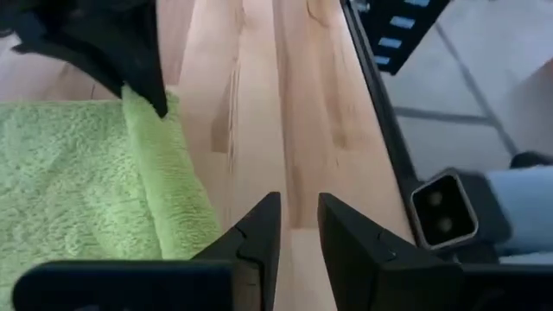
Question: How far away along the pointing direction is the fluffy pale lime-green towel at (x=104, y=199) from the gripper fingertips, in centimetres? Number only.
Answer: 5.6

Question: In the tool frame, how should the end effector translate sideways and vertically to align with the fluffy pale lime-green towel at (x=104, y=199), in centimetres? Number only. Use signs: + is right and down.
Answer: -11.8, 2.7

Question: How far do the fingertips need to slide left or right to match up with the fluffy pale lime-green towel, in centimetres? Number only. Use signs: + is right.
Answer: -11.8

